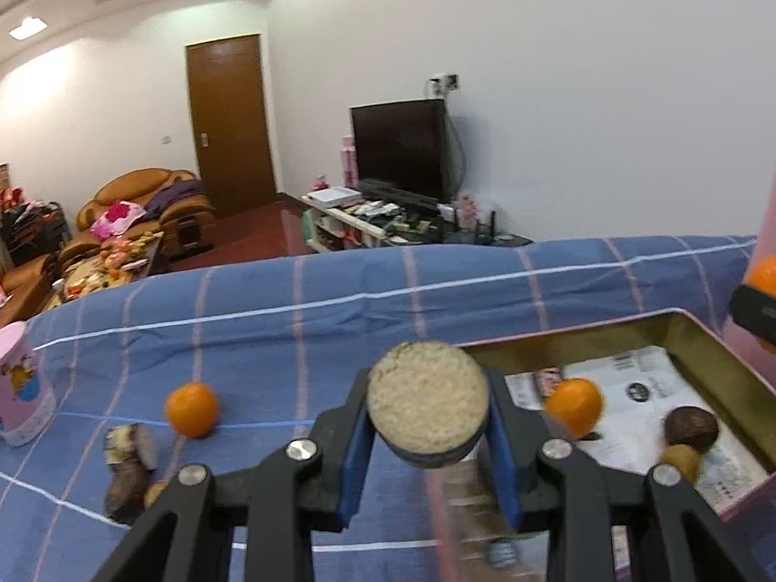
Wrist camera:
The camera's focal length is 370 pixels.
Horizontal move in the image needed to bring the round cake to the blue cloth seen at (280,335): left.
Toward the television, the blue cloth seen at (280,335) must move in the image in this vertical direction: up.
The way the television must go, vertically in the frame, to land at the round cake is down.
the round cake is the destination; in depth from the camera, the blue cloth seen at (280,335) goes closer
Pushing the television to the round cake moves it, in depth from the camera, closer
